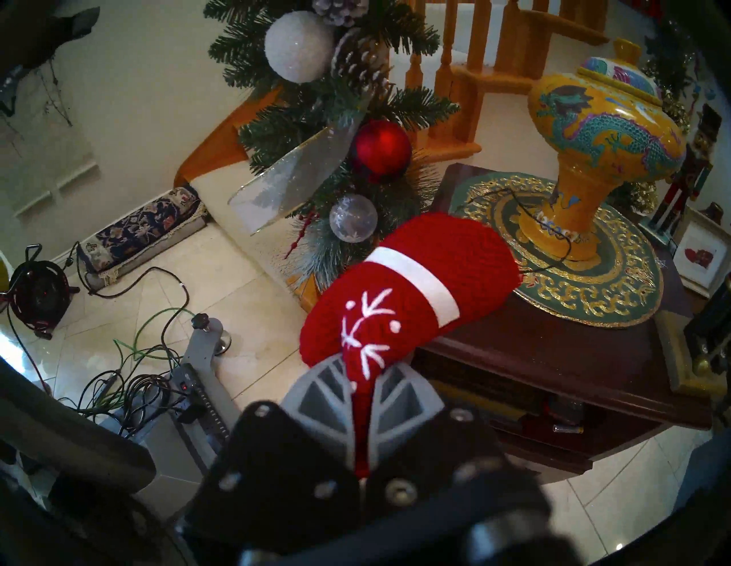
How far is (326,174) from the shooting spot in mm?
343

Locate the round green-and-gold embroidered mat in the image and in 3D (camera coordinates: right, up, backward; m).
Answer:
(593, 291), at (0.217, -0.011, -0.232)

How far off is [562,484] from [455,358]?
2.805 ft

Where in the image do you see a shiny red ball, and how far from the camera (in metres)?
[382, 147], 0.324 metres

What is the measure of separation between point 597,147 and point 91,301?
172.8 centimetres

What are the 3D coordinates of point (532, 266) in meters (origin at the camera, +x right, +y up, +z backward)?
(0.165, 0.014, -0.255)

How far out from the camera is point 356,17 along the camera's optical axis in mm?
197

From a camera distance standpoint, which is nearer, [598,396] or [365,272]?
[365,272]

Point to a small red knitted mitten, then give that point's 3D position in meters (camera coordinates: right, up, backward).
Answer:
[400,300], at (0.013, -0.007, -0.093)

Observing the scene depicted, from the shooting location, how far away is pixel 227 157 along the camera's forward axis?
155.0 cm

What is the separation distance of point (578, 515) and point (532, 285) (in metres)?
0.872

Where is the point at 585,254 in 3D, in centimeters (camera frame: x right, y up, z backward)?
(23.3, 2.6, -26.1)

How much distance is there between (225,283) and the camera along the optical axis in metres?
1.169

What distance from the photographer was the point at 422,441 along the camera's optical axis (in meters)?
0.065

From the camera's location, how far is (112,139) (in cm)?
108.0

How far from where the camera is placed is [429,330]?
96 mm

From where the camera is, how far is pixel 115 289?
1150 millimetres

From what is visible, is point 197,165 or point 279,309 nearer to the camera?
point 279,309

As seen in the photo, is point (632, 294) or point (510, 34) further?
point (510, 34)

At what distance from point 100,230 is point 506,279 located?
6.094 feet
